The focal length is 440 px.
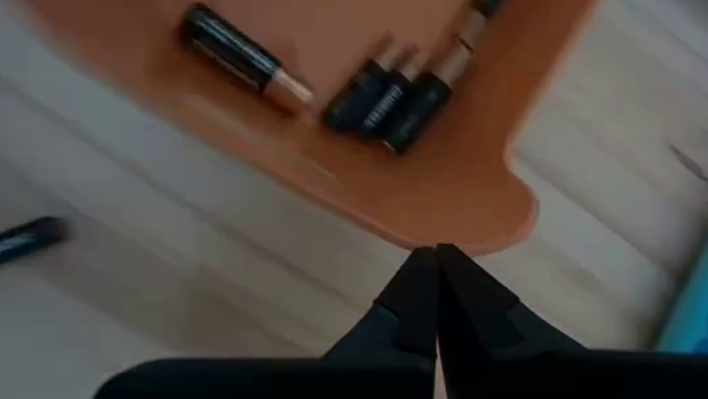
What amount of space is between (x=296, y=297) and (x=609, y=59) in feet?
0.58

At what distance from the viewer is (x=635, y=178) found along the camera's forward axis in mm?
191

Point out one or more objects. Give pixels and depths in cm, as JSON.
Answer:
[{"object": "orange bin", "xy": [392, 145], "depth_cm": 17.1}]

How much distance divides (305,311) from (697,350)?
0.528 ft

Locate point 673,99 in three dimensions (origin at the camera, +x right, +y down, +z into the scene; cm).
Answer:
(15.2, -4.7, 19.5)

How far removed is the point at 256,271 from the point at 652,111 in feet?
0.63

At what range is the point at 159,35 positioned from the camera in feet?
0.54

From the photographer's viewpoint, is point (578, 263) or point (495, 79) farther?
point (578, 263)

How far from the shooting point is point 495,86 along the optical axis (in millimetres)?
165

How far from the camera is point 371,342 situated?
2.41 inches

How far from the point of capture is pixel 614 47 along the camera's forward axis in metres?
0.19

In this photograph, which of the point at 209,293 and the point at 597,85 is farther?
the point at 597,85

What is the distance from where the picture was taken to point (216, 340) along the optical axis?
16.9 centimetres

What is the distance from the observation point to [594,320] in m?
0.19

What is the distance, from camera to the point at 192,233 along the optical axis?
170 millimetres

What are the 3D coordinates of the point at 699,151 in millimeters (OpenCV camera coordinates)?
(164, -22, 195)

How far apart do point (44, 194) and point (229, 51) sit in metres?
0.09

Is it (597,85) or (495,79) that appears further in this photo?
(597,85)
